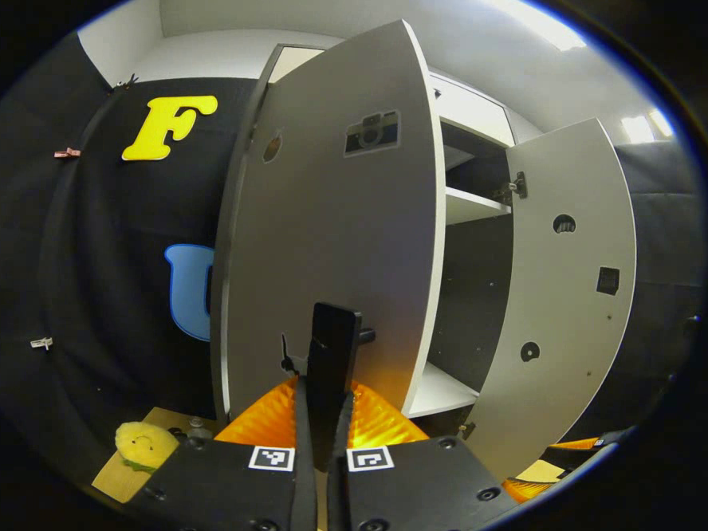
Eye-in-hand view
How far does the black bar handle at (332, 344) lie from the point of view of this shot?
Looks like 11.8 centimetres.
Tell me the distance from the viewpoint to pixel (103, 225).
I'd estimate 40.5 centimetres.
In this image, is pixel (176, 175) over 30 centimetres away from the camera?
yep
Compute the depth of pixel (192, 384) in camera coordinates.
Approximately 48.2 centimetres.
